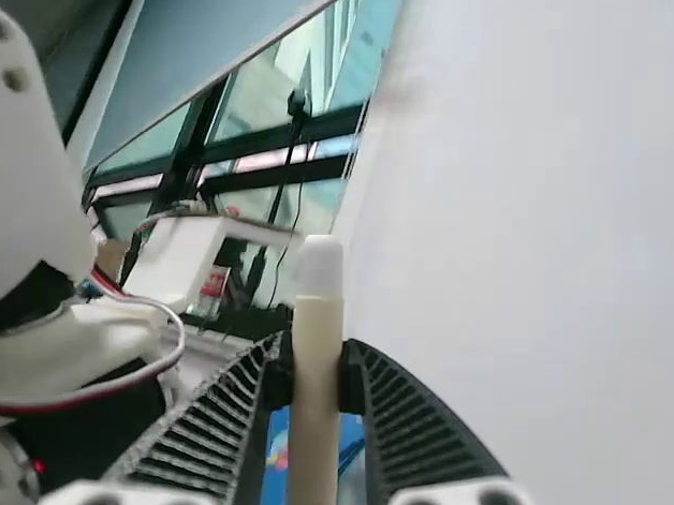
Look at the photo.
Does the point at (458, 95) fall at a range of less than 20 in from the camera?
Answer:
nope
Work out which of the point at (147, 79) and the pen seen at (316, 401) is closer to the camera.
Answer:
the pen seen at (316, 401)
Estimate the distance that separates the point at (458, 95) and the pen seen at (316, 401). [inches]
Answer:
about 25.5 in
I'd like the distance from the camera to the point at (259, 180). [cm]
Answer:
about 120.2 cm
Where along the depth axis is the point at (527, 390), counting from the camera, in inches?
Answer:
about 18.7 in
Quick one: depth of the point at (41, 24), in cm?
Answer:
about 161.6 cm
